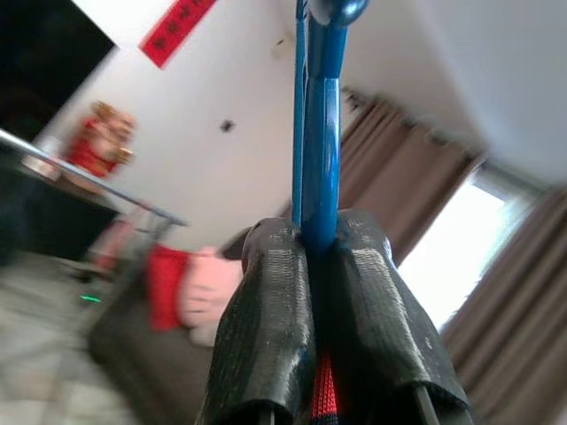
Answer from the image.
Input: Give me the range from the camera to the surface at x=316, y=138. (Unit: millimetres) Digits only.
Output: 76
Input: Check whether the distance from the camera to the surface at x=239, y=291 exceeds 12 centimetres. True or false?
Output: False
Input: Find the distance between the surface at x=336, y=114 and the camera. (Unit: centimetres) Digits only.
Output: 7.6
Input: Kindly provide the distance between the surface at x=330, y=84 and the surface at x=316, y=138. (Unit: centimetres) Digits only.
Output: 1.1
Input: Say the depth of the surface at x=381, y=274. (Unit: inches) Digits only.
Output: 2.6
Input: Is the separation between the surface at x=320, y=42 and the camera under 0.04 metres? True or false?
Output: False
